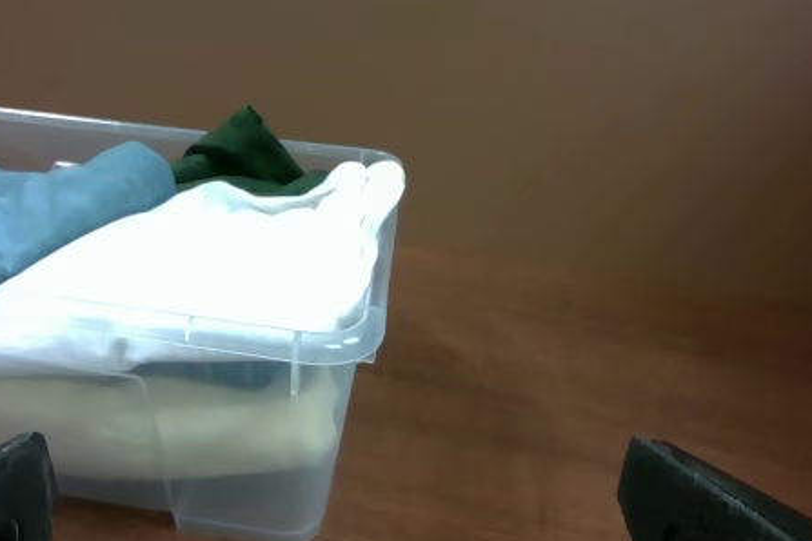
Query: For alignment with the white garment near (x=238, y=267), what lateral step should the arm take?
Result: left: 5.5 cm
Query: Is the container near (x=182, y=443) within a radius of 10 cm around the gripper fingertips?
Result: no
Query: Would the gripper still be short of the white garment near (x=238, y=267) after advancing 14 cm in the direction it points?
Result: yes
